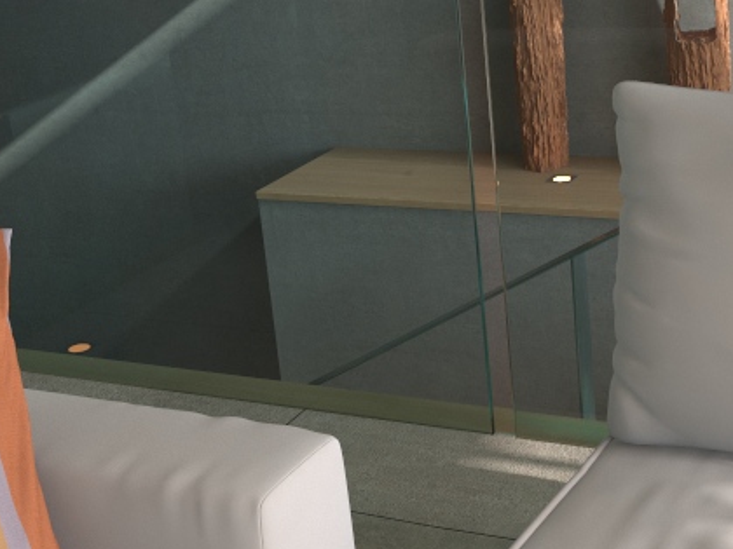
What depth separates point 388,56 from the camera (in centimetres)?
299

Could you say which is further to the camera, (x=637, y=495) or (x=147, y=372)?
(x=147, y=372)

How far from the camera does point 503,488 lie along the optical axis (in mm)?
2947

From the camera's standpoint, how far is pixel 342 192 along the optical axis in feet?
10.3

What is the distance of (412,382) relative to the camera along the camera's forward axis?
3.22 meters

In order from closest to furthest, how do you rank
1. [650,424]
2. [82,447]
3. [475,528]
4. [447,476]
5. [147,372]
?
1. [82,447]
2. [650,424]
3. [475,528]
4. [447,476]
5. [147,372]

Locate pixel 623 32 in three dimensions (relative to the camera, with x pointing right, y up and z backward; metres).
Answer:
(0.46, 0.43, -2.75)

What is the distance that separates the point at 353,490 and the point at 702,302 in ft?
3.69

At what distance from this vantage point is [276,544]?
1.78 metres

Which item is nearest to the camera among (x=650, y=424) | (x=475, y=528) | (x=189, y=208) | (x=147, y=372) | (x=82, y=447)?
(x=82, y=447)

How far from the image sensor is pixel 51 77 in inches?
134

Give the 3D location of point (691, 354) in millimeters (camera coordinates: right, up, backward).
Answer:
(430, -105, -2066)

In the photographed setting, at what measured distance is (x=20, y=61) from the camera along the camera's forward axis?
3435 mm

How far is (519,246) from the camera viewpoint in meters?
3.00

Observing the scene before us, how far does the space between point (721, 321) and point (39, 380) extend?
208 cm

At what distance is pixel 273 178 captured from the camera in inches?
127

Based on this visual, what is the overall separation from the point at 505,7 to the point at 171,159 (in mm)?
868

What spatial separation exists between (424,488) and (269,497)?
1.24 m

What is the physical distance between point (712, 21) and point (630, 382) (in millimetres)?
825

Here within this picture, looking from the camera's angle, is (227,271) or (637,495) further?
(227,271)

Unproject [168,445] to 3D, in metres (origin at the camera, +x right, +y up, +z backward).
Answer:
(-0.24, -0.21, -1.89)

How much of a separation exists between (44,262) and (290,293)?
26.6 inches
